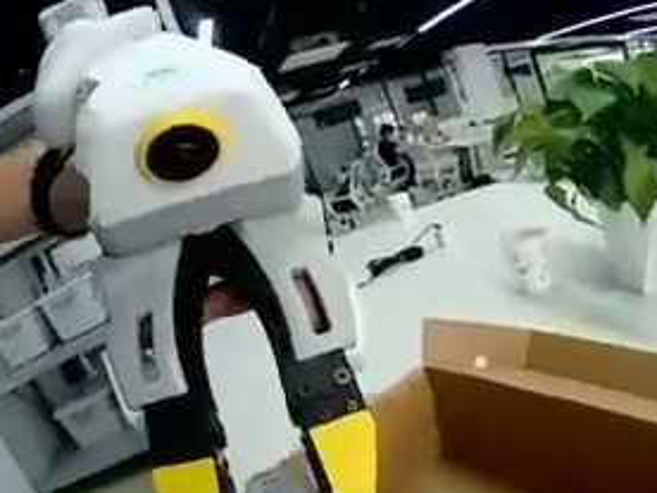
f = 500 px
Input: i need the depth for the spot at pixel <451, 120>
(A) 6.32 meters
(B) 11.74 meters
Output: (A) 6.32 meters
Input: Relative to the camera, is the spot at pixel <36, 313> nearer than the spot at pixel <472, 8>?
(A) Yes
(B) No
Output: (A) Yes
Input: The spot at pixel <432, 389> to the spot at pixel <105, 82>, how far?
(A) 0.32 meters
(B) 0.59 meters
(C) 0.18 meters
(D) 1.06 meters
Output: (A) 0.32 meters
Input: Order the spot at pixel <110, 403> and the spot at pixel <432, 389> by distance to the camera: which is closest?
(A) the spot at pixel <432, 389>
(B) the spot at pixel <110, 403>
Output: (A) the spot at pixel <432, 389>
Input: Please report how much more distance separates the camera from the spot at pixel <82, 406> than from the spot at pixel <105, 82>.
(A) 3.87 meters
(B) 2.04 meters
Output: (B) 2.04 meters
